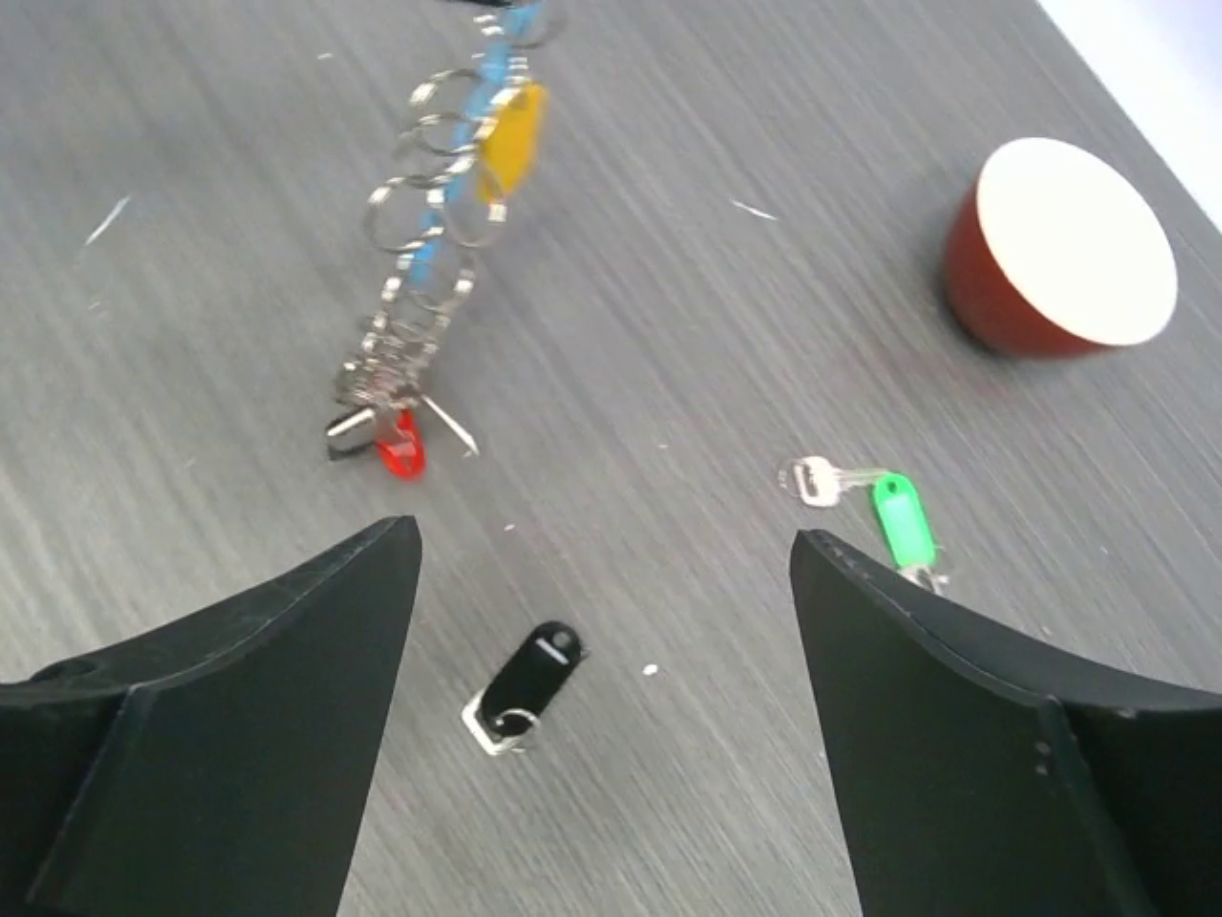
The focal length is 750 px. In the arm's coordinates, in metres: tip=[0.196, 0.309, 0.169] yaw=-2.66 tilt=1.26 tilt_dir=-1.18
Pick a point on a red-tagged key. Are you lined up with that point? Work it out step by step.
Red-tagged key: pixel (405, 457)
Spot straight below the gripper: (501, 645)
Gap right in the picture ~ -0.043 m
Gap up in the picture ~ 0.071 m
Picture right, in the arm's axes = (cos(yaw), sin(yaw)) = (cos(-2.66), sin(-2.66)) = (-0.886, -0.463)
Picture up, in the arm's axes = (-sin(yaw), cos(yaw)) = (0.463, -0.886)
Move = gap right * picture right + gap up * picture up = -0.043 * (-0.886, -0.463) + 0.071 * (0.463, -0.886) = (0.071, -0.043) m
Goal = tip + move = (0.196, 0.309) + (0.071, -0.043) = (0.267, 0.266) m
Distance to move = sqrt(0.071**2 + (-0.043)**2) = 0.083 m
Lined up (within 0.02 m)? 0.083 >= 0.02, so no
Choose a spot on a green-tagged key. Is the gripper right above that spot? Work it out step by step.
Green-tagged key: pixel (898, 501)
Spot straight below the gripper: (501, 645)
Gap right in the picture ~ 0.181 m
Gap up in the picture ~ 0.072 m
Picture right, in the arm's axes = (cos(yaw), sin(yaw)) = (cos(-2.66), sin(-2.66)) = (-0.886, -0.463)
Picture up, in the arm's axes = (-sin(yaw), cos(yaw)) = (0.463, -0.886)
Move = gap right * picture right + gap up * picture up = 0.181 * (-0.886, -0.463) + 0.072 * (0.463, -0.886) = (-0.127, -0.148) m
Goal = tip + move = (0.196, 0.309) + (-0.127, -0.148) = (0.069, 0.161) m
Distance to move = sqrt((-0.127)**2 + (-0.148)**2) = 0.195 m
Lined up (within 0.02 m)? 0.195 >= 0.02, so no
